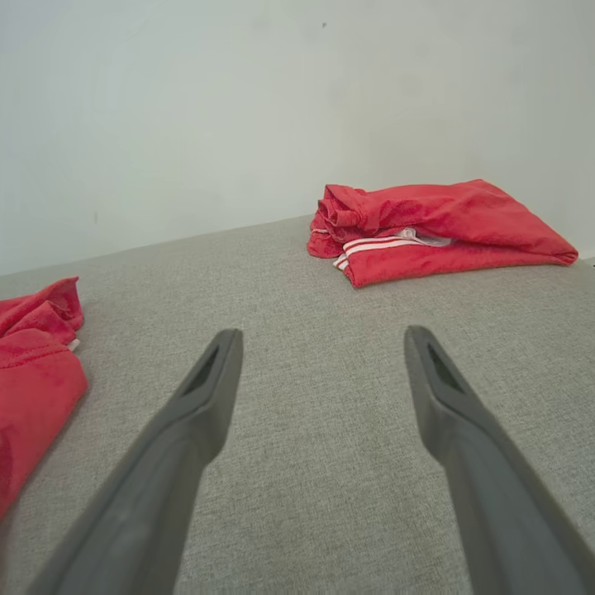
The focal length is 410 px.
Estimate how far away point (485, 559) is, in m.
0.064
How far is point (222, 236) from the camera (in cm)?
46.0
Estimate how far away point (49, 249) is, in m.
0.608
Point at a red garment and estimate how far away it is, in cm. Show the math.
Location: (453, 228)
Opposite edges: (309, 237), (551, 229)
Apparent size = √((551 − 309)² + (237 − 229)²) = 242 px
Physical size ≈ 22.0 cm
Depth = focal length × physical size / apparent size = 410 × 22.0 / 242 = 37.3 cm
